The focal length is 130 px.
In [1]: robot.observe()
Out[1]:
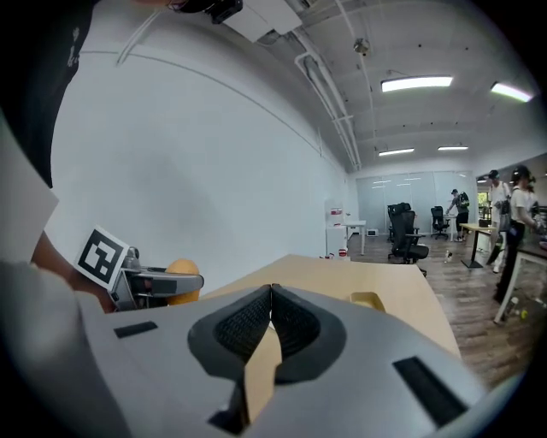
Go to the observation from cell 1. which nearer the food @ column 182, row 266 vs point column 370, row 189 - the food @ column 182, row 266
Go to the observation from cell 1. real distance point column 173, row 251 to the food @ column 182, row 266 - 0.4 meters
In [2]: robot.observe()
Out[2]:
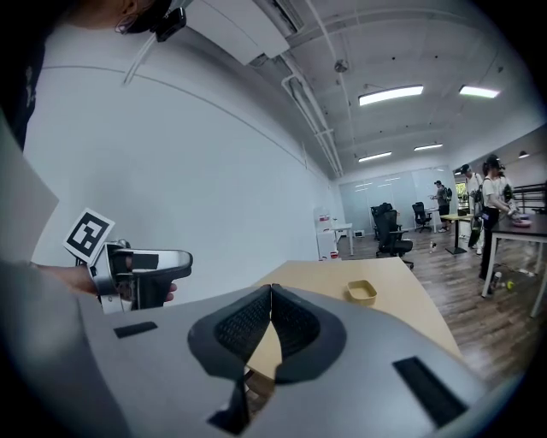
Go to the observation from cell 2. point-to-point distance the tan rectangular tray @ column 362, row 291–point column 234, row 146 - 1.2 meters
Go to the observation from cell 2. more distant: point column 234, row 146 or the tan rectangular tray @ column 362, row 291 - point column 234, row 146
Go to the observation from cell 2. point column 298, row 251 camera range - 1.5 meters
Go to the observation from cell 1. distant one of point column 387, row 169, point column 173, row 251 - point column 387, row 169
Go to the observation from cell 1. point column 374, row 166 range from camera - 3.6 meters
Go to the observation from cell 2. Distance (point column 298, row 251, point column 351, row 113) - 3.6 meters
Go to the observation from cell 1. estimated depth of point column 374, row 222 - 3.9 meters
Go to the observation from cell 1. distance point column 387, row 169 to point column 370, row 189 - 0.9 meters
